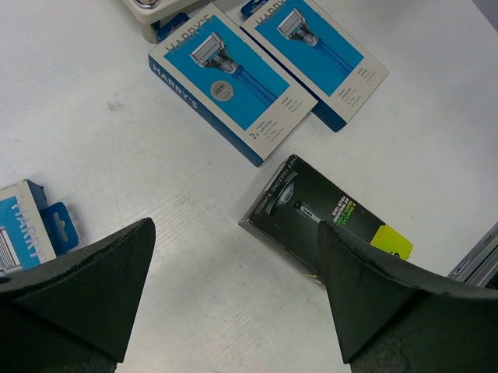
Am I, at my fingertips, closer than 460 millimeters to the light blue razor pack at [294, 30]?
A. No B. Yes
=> B
